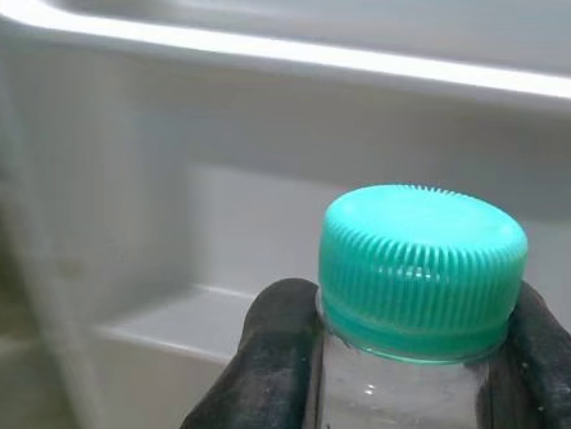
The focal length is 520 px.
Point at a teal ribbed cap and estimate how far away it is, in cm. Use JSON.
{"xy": [418, 271], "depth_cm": 6.7}
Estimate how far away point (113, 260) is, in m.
0.37
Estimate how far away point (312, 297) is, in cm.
8.1
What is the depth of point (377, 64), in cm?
23.5
